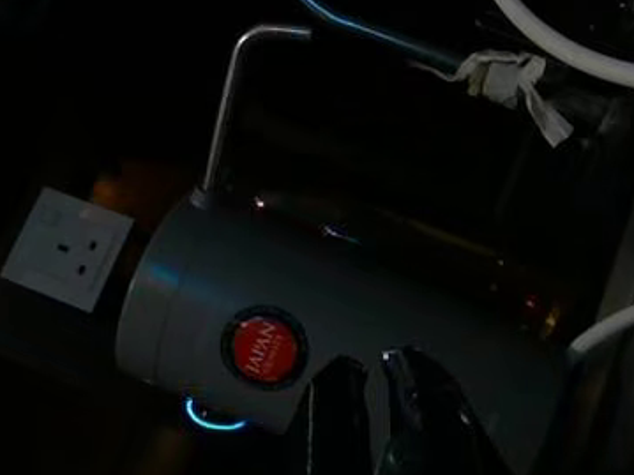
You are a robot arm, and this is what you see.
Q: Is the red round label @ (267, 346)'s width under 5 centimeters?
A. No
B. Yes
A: B
